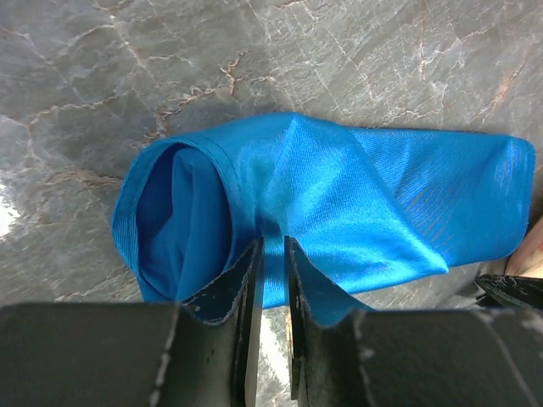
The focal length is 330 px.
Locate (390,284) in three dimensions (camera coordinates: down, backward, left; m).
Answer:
(0.047, -0.195, -0.067)

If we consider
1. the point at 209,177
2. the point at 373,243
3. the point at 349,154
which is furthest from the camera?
the point at 373,243

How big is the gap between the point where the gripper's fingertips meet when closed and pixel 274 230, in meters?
0.007

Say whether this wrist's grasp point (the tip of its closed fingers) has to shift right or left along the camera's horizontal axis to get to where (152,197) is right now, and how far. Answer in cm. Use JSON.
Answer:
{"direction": "left", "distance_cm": 4.5}

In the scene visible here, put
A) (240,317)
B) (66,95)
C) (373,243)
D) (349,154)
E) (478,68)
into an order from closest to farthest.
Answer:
1. (240,317)
2. (66,95)
3. (349,154)
4. (373,243)
5. (478,68)

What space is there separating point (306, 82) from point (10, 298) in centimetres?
13.9

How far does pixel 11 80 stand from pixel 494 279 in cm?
33.2

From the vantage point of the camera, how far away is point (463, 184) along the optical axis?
21.2 cm

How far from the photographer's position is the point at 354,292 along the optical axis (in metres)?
0.188

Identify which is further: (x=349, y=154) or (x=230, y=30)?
(x=349, y=154)

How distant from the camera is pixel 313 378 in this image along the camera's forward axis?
6.1 centimetres

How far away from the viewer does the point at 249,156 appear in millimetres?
133

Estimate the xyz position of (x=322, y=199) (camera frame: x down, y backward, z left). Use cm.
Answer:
(-0.2, -15.4, -2.1)

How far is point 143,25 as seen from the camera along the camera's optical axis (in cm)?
10.7

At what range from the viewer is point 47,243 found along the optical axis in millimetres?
114

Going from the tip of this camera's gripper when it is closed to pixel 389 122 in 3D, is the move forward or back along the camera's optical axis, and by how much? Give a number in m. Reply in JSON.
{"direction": "forward", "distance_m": 0.026}

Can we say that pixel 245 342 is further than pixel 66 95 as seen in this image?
No

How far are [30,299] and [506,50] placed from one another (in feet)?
0.921

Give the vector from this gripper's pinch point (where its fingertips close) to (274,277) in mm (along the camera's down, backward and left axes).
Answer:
(15, -6, -1)

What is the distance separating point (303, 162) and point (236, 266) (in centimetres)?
5.9

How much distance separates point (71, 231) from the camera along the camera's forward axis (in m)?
0.116

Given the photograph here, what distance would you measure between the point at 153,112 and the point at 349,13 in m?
0.094

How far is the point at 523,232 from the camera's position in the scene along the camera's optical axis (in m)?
0.231

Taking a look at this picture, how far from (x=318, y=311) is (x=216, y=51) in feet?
0.322

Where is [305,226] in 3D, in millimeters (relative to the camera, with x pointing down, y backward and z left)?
(10, -155, -14)

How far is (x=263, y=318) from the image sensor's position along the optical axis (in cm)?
17.5

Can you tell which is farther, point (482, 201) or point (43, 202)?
point (482, 201)
